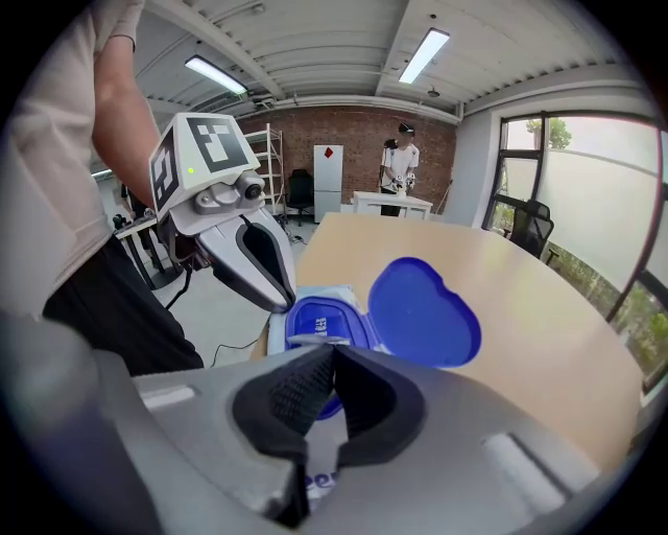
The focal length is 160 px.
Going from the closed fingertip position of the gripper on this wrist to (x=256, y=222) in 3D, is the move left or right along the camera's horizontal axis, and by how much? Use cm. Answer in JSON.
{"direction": "left", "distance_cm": 8.5}

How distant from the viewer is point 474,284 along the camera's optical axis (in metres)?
0.27

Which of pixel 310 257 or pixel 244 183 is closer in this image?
pixel 244 183

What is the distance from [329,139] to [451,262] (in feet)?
12.41

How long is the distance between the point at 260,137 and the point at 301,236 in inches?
94.70

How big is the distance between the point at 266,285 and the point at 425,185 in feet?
14.08

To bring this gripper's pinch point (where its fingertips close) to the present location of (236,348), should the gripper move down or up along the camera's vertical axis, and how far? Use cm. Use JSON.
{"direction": "down", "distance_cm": 56.8}

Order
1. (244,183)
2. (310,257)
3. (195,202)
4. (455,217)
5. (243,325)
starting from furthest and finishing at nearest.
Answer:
(455,217) → (243,325) → (310,257) → (244,183) → (195,202)

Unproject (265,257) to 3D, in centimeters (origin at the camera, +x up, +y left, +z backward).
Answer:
(1.0, 8.4, -17.8)

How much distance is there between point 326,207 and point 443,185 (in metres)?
2.95

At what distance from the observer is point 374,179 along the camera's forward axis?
3315mm

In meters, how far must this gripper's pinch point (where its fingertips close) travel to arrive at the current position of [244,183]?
0.17

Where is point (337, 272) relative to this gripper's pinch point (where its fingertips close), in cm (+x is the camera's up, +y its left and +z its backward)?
(4.0, -1.0, -20.9)

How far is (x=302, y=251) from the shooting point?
7.336 feet

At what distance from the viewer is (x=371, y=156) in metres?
3.04

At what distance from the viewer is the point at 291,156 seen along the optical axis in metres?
3.12

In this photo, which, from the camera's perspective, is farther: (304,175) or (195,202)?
(304,175)

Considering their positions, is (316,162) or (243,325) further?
(316,162)

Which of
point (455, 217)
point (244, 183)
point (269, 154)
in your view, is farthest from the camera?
point (455, 217)

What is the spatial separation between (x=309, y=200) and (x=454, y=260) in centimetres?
340.3

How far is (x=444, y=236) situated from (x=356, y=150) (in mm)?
3473

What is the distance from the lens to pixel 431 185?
3.23 m

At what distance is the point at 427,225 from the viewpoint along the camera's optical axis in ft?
2.13

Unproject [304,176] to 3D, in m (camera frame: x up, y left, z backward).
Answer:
(1.994, 0.707, -3.186)

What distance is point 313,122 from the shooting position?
2710mm

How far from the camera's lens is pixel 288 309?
160 millimetres

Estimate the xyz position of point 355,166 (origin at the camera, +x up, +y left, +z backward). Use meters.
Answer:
(2.237, -0.439, -3.195)
